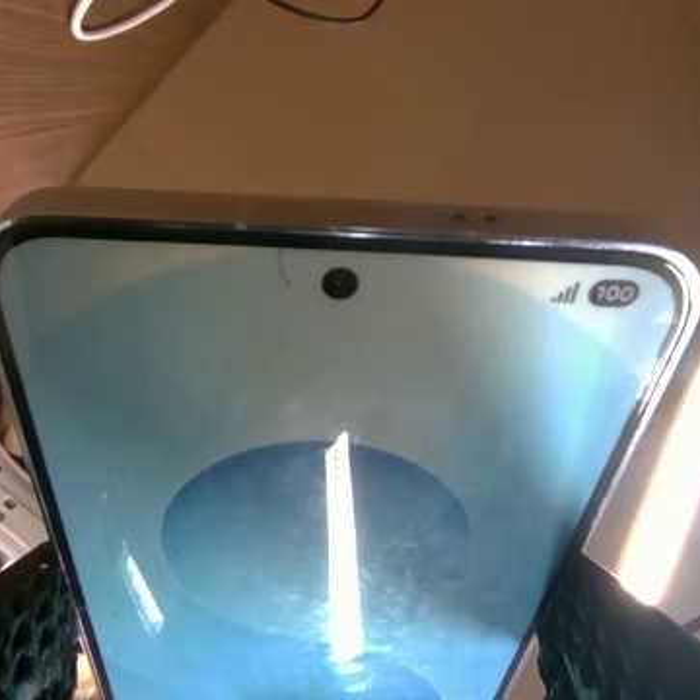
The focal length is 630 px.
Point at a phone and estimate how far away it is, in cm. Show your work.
Position in the image: (333, 389)
Edge pixels: (22, 440), (618, 468)
Size in pixels = √((618 − 22)² + (468 − 440)²) = 597 px
Physical size ≈ 7.2 cm
Distance from the camera = focal length × physical size / size in pixels = 630 × 7.2 / 597 = 7.6 cm
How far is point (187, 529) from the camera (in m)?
0.084
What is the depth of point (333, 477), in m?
0.079
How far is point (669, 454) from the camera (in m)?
2.197
